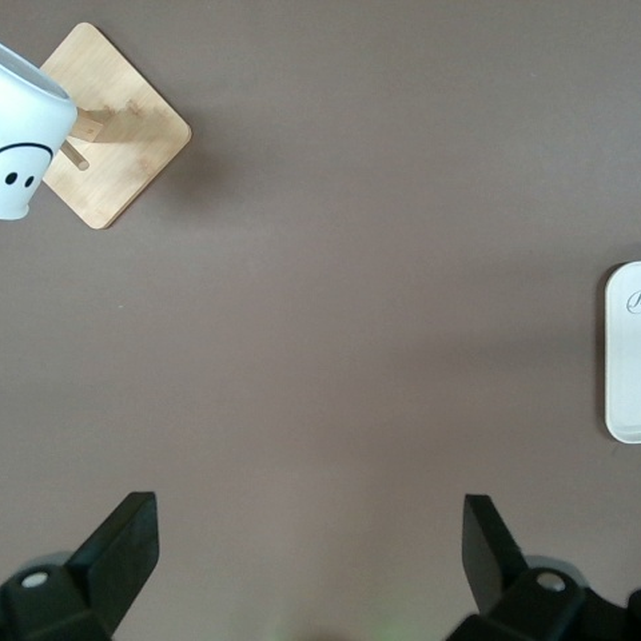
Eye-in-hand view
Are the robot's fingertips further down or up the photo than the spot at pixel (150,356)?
down
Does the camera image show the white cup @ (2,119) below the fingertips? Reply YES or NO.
NO
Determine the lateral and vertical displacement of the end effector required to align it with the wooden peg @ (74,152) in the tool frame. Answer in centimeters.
21.5 cm left / 18.3 cm up
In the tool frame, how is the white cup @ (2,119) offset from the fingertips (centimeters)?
19.4 cm left / 17.3 cm up / 15.8 cm forward
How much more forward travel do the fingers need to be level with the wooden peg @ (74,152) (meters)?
0.281 m
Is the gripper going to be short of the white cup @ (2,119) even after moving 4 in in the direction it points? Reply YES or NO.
YES
